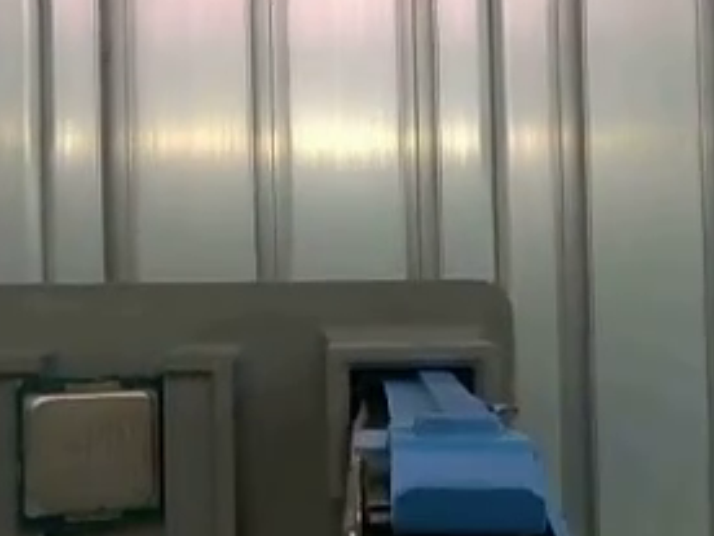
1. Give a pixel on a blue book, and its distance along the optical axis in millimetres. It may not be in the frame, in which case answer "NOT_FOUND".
NOT_FOUND
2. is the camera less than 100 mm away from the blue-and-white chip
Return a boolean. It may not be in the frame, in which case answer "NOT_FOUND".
NOT_FOUND
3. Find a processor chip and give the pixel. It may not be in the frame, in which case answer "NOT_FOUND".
[89, 451]
